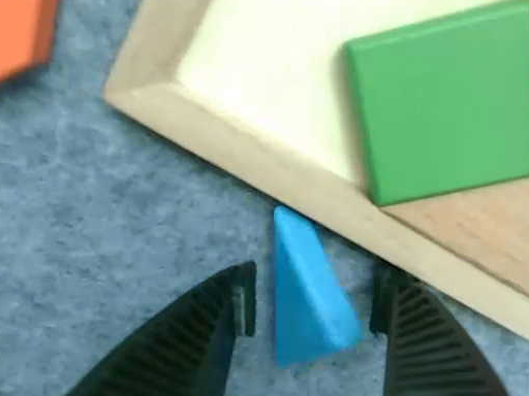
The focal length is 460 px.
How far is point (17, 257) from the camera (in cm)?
12.2
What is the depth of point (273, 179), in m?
0.102
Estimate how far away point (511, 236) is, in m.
0.105
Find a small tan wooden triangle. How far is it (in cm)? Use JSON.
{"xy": [491, 224], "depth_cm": 10.5}
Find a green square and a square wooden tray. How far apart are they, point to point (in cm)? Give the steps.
Green square: pixel (444, 87), depth ≈ 9.3 cm
Square wooden tray: pixel (226, 66), depth ≈ 9.8 cm
Gap in the image plane ≈ 4.4 cm
Depth gap = 9.8 - 9.3 = 0.5 cm
Straight-line distance = √(gap in the image plane² + depth gap²) = √(4.4² + 0.5²) = 4.4 cm
